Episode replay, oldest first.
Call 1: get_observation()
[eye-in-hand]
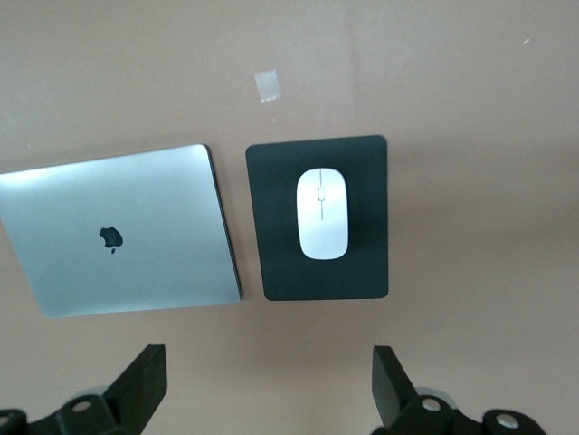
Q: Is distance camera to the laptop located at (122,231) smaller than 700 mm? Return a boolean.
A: true
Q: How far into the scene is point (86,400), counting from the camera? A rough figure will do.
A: about 107 mm
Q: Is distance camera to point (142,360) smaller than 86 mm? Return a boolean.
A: false
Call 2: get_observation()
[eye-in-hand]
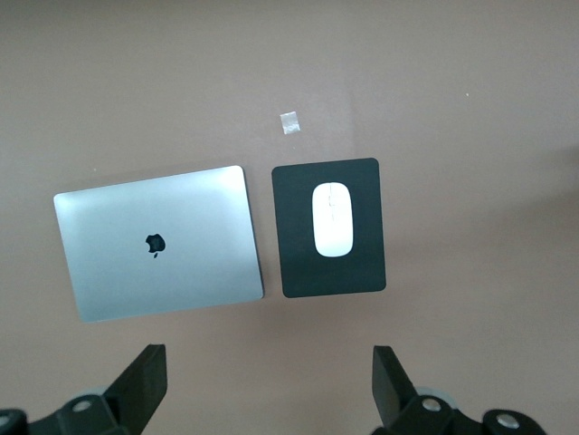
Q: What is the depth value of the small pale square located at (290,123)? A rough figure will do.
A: about 526 mm
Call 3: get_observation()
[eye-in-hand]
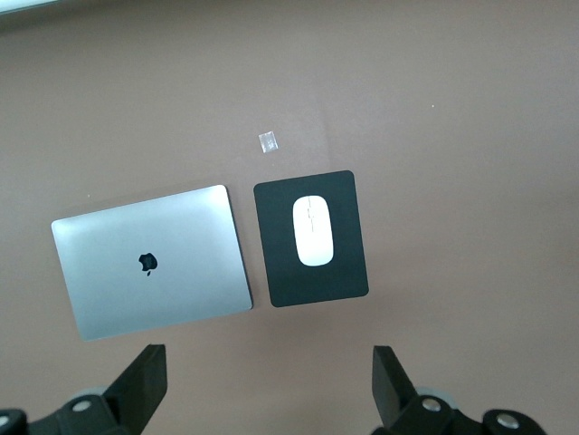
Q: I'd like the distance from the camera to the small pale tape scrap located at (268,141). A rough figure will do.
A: about 562 mm
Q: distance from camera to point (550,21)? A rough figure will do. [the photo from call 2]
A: about 495 mm
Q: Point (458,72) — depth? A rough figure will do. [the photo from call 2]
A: about 508 mm
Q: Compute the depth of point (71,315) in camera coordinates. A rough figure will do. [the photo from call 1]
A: about 510 mm
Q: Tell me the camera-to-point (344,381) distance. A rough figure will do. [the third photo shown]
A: about 591 mm
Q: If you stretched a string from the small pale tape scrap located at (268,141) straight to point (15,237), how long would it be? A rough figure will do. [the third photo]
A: about 464 mm
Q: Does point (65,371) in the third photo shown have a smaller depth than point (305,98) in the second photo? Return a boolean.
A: false
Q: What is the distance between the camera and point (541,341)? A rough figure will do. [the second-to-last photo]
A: about 550 mm
